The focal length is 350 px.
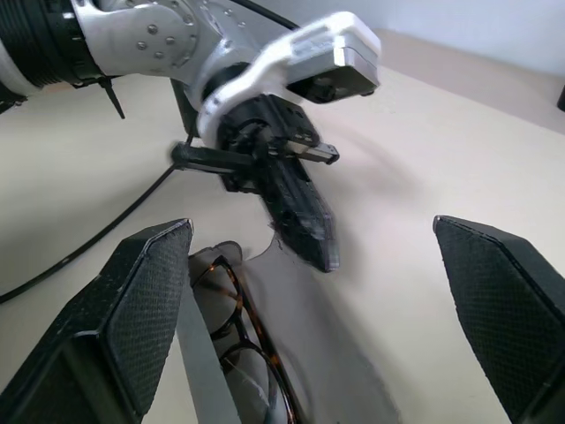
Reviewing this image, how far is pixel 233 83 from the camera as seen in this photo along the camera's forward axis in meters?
0.204

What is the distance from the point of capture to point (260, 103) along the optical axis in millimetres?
201

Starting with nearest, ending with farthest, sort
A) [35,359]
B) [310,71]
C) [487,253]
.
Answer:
[35,359], [487,253], [310,71]

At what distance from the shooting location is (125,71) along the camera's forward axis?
0.220 metres

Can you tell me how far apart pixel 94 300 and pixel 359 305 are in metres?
0.202

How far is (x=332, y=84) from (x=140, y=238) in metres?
0.149

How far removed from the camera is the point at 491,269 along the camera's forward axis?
0.075 meters

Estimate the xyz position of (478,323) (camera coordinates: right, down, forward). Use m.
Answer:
(0.046, 0.026, 0.079)

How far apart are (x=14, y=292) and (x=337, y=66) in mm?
288

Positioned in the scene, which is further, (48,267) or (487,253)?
(48,267)

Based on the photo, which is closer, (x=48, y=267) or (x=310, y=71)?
(x=310, y=71)

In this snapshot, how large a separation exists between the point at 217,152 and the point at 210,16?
3.92 inches

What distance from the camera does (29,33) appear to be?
18.6cm

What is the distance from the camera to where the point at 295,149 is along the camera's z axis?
20.7cm

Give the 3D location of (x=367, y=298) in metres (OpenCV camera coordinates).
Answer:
(0.062, 0.060, 0.240)

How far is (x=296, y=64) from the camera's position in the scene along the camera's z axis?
0.604ft

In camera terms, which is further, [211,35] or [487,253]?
[211,35]

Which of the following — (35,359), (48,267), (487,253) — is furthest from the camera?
(48,267)

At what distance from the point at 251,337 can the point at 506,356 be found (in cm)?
17.4

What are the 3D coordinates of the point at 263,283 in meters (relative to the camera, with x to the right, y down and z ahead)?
(-0.011, 0.054, 0.257)

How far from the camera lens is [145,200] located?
0.340 m

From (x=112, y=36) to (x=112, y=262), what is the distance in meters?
0.180

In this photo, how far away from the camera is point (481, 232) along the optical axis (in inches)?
3.16
